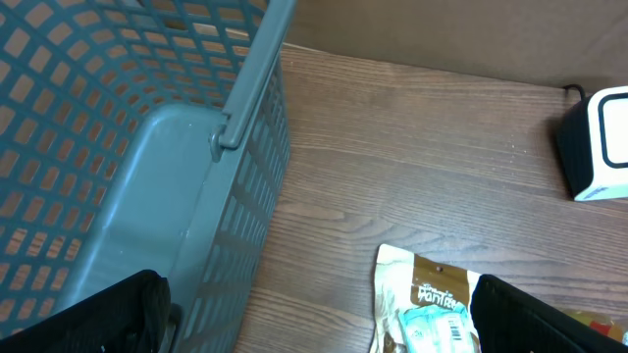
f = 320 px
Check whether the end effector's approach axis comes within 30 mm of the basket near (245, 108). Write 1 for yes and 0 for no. 0
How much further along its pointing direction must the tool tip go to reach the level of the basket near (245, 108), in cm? about 10.0 cm
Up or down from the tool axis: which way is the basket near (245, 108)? up
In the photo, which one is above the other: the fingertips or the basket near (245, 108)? the basket near (245, 108)
